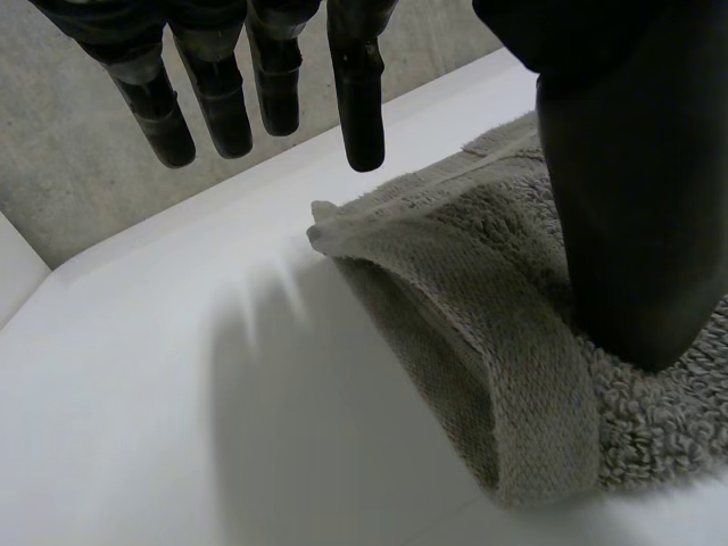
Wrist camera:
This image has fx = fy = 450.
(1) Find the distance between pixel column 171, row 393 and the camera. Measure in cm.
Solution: 20.3 cm
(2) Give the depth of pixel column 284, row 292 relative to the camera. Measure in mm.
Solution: 238 mm
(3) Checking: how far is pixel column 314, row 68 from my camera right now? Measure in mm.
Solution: 558 mm
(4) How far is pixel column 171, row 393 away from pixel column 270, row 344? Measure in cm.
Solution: 5.1 cm
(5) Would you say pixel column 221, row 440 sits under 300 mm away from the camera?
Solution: Yes
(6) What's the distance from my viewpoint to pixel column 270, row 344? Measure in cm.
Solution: 20.4 cm
